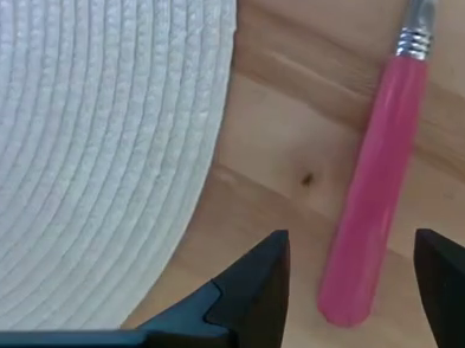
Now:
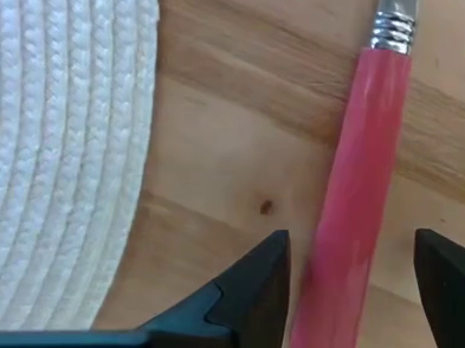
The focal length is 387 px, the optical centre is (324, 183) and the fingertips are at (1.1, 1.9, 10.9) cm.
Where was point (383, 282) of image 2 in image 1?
[401, 249]
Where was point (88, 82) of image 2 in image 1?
[180, 76]
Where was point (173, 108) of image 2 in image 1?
[242, 97]
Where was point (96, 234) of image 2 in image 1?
[175, 193]
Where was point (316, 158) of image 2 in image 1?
[350, 142]
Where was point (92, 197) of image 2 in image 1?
[175, 164]
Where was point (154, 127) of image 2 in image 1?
[226, 111]
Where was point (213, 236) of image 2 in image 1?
[264, 201]
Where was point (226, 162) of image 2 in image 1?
[280, 143]
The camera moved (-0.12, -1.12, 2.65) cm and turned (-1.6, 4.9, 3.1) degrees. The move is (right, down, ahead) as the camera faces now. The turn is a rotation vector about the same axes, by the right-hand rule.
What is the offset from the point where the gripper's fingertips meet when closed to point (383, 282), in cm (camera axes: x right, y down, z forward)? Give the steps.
Match in image 1: (401, 249)
Lens distortion: small
With the camera's turn undone = (401, 249) rotated by (1.6, -4.9, -3.1) degrees = (370, 234)
Shift in y = 234 - 282 = -48 px
Pixels from centre = 234 - 183 = 51 px
Depth = (focal length · move down - pixels from centre · move ahead) / shift = (387 · (-1.12) - 51 · 2.65) / (-48) = (-433.44 - 135.15) / (-48) = -568.59 / (-48) = 11.8 cm
Right of the camera = (x - centre x) · depth / focal length = (383 - 324) · 11.8 / 387 = 1.8 cm
Down from the camera = (y - centre y) · depth / focal length = (282 - 183) · 11.8 / 387 = 3.0 cm
Offset = (right, down, depth) - fingertips = (1.8, 3.0, 11.8) - (1.1, 1.9, 10.9) = (0.7, 1.1, 0.9) cm
If I closed now, would that point be between the fingertips? maybe
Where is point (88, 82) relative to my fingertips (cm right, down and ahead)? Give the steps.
Match in image 1: (180, 76)
Lens distortion: small
With the camera's turn undone = (180, 76) rotated by (1.6, -4.9, -3.1) degrees = (133, 69)
Shift in x = 133 - 88 = 45 px
Pixels from centre = 133 - 324 = -191 px
Depth = (focal length · move right - pixels from centre · move ahead) / shift = (387 · (-0.12) - (-191) · 2.65) / 45 = (-46.44 - (-506.15)) / 45 = 459.71 / 45 = 10.2 cm
Right of the camera = (x - centre x) · depth / focal length = (88 - 324) · 10.2 / 387 = -6.2 cm
Down from the camera = (y - centre y) · depth / focal length = (82 - 183) · 10.2 / 387 = -2.7 cm
Offset = (right, down, depth) - fingertips = (-6.2, -2.7, 10.2) - (1.1, 1.9, 10.9) = (-7.3, -4.6, -0.7) cm
If I closed now, would that point be between the fingertips? no
